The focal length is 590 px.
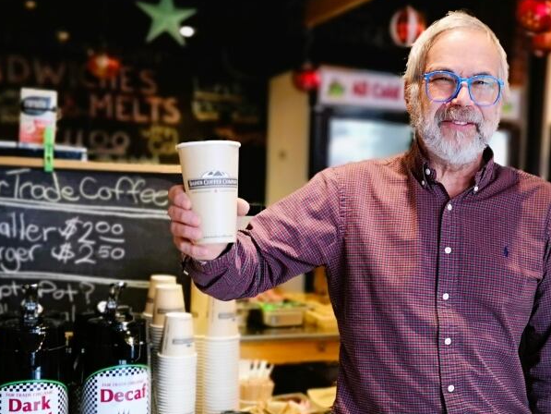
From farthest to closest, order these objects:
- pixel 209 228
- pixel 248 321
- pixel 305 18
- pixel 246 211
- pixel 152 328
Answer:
pixel 305 18
pixel 248 321
pixel 152 328
pixel 246 211
pixel 209 228

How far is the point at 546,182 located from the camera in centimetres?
173

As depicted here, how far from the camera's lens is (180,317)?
1736mm

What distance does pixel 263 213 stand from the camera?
1574mm

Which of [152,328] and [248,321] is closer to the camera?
[152,328]

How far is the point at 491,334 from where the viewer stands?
1550 mm

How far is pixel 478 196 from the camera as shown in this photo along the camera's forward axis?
63.8 inches

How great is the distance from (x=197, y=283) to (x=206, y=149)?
0.35m

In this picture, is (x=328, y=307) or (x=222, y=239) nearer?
(x=222, y=239)

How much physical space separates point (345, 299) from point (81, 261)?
106cm

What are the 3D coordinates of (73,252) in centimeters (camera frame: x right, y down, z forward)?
(-75, 17, 217)

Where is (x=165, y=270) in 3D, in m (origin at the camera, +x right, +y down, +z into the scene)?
(-0.42, 0.24, 2.23)

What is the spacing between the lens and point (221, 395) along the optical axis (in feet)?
6.39

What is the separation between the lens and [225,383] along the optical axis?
1.95 metres

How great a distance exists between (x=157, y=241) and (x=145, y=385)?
0.79 metres

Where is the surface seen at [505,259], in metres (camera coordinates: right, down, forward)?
(0.61, 0.14, 1.57)

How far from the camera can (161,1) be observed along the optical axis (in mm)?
4512

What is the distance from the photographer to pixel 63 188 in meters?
2.15

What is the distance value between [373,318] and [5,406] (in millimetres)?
940

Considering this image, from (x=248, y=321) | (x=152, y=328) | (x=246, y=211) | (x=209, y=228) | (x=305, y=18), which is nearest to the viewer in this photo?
(x=209, y=228)

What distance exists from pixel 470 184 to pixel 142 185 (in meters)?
1.19

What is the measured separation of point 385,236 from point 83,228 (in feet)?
3.84

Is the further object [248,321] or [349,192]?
[248,321]
